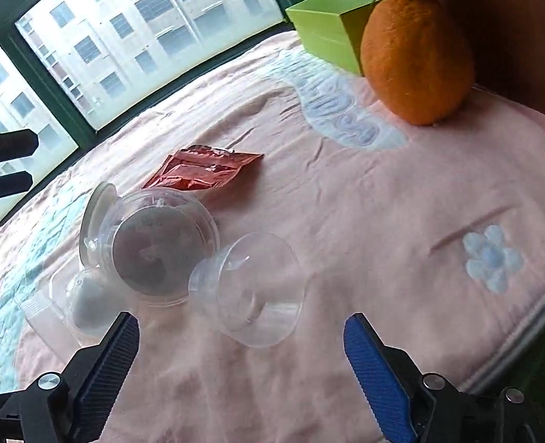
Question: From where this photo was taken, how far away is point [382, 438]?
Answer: About 12.1 cm.

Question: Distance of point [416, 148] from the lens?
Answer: Depth: 24.5 cm.

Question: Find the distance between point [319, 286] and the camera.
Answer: It's about 19.6 cm away.

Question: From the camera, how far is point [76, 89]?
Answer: Maybe 60.0 cm.

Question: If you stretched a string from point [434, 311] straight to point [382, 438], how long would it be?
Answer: Looks like 7.4 cm.

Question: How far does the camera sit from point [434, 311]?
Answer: Point [434, 311] sits about 15.4 cm away.

